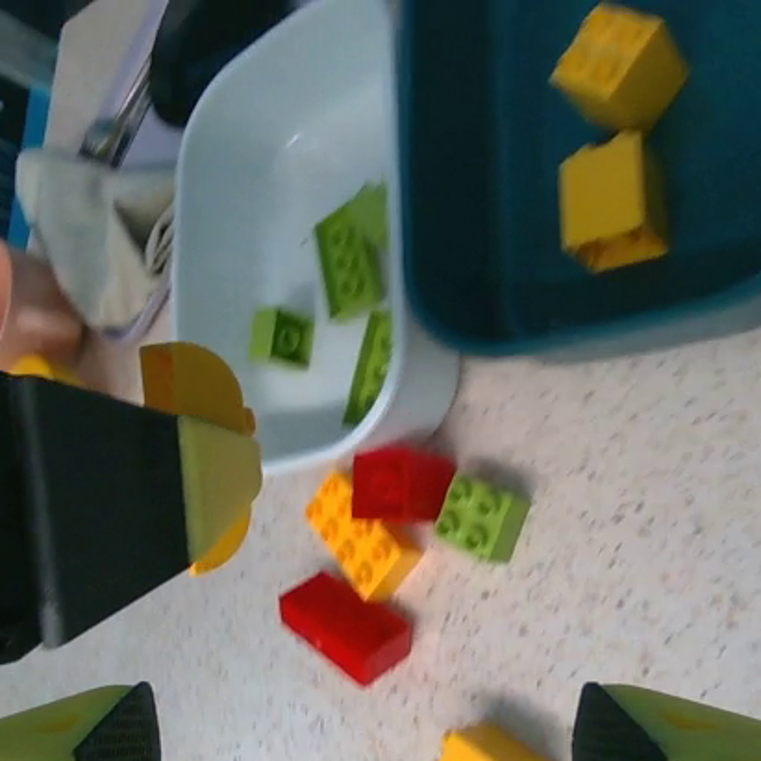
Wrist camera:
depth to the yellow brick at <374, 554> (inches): 14
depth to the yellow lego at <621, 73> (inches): 11
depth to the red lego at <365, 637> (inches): 14
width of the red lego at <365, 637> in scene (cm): 3
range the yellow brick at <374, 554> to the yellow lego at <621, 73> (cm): 23
